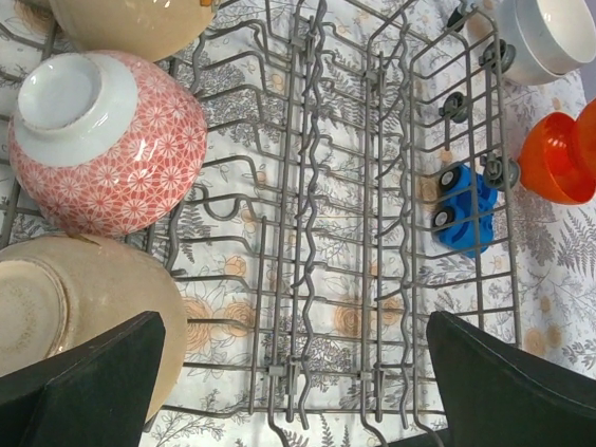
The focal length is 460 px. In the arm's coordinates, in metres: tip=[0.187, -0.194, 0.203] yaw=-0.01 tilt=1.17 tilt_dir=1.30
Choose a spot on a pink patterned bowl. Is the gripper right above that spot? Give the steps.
Pink patterned bowl: pixel (107, 124)
Spot straight below the gripper: (189, 333)
Gap right in the image ≈ -0.053 m
Gap up in the image ≈ 0.101 m
Image right, in the arm's axes = (cos(yaw), sin(yaw)) = (cos(-0.01), sin(-0.01)) = (1.000, -0.010)
Image up, in the arm's axes = (-sin(yaw), cos(yaw)) = (0.010, 1.000)
Move = gap right × image right + gap up × image up = -0.053 × (1.000, -0.010) + 0.101 × (0.010, 1.000) = (-0.052, 0.102) m
Target = tip + move = (0.187, -0.194) + (-0.052, 0.102) = (0.135, -0.092) m
Distance to move = √((-0.052)² + 0.102²) = 0.114 m
Lined up (within 0.02 m)? 0.114 ≥ 0.02, so no
